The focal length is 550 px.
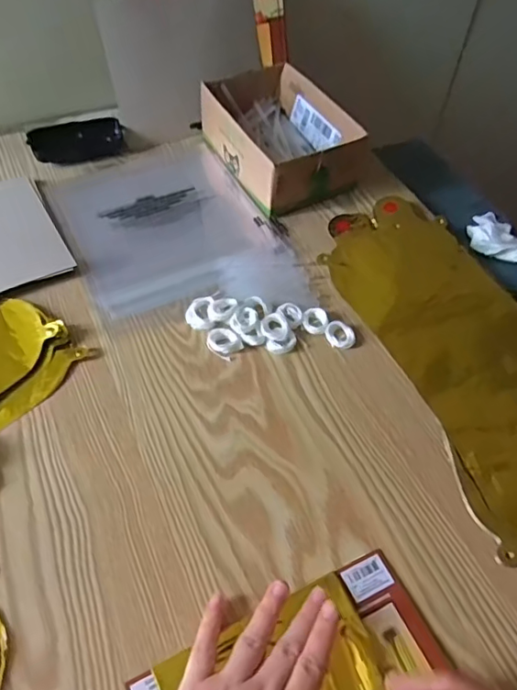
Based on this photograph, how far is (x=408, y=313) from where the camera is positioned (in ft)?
1.75

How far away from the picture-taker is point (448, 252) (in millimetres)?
591

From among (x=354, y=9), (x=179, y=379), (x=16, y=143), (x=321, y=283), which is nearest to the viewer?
(x=179, y=379)

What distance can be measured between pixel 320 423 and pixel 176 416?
12.3 centimetres

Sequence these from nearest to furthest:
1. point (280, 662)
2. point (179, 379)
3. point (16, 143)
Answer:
point (280, 662) → point (179, 379) → point (16, 143)

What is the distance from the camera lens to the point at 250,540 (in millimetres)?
406

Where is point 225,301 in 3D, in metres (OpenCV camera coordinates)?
(-0.033, -0.042, 0.531)

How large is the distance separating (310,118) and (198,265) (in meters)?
0.26

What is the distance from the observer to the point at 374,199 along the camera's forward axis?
0.64 m

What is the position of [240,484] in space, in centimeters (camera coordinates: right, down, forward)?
(-1.4, 11.0, 43.0)

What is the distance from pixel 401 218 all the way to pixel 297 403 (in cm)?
26.9

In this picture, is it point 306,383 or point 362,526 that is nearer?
point 362,526

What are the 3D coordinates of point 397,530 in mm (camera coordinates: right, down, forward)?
(105, 140, 413)

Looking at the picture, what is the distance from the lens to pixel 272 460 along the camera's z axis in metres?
0.44

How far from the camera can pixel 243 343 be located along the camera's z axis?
1.666 ft

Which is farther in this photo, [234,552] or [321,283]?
[321,283]

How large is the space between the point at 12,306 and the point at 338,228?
0.35 metres

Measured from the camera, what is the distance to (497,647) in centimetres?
36.9

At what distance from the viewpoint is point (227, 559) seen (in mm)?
397

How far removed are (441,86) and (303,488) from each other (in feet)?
2.52

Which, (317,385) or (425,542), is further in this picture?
(317,385)

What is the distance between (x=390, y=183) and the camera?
2.184ft

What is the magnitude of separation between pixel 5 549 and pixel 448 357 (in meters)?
0.40
